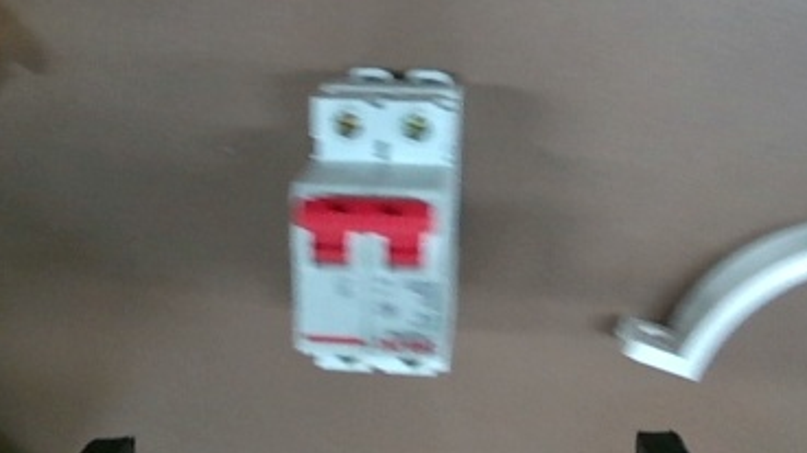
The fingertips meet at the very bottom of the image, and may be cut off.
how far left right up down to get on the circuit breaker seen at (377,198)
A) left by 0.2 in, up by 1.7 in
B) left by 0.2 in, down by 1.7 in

A

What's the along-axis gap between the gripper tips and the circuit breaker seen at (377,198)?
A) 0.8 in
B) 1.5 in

B

